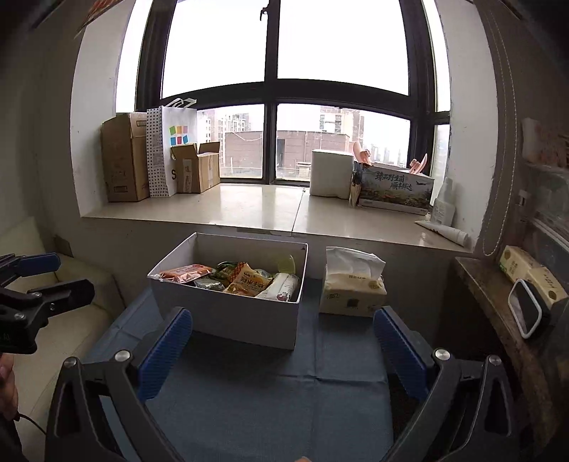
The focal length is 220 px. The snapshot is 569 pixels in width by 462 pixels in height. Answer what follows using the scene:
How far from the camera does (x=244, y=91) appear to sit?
2.808 feet

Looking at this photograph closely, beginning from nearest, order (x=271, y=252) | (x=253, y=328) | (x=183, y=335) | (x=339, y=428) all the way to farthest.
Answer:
1. (x=183, y=335)
2. (x=339, y=428)
3. (x=253, y=328)
4. (x=271, y=252)

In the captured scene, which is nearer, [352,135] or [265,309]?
[265,309]

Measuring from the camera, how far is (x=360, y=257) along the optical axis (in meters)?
0.43

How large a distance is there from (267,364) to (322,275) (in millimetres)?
293

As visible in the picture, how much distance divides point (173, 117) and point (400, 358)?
3.421ft

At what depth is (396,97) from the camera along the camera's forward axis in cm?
73.5

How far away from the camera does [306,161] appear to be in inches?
39.53

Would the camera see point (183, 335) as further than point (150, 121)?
No

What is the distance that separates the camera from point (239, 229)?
556 millimetres

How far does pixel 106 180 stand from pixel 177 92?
0.63m

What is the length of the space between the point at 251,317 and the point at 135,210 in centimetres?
65.2

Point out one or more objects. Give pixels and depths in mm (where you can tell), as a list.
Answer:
- dark side shelf [504, 313]
- orange packet [183, 272]: 392 mm
- tissue pack [351, 288]: 423 mm

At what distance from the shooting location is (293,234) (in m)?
0.54

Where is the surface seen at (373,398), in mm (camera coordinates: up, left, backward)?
(-251, -154, -270)

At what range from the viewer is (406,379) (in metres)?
0.07

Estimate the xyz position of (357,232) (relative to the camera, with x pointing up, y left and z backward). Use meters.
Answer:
(0.034, -0.202, -0.544)

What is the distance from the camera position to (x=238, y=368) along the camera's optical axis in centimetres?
33.1
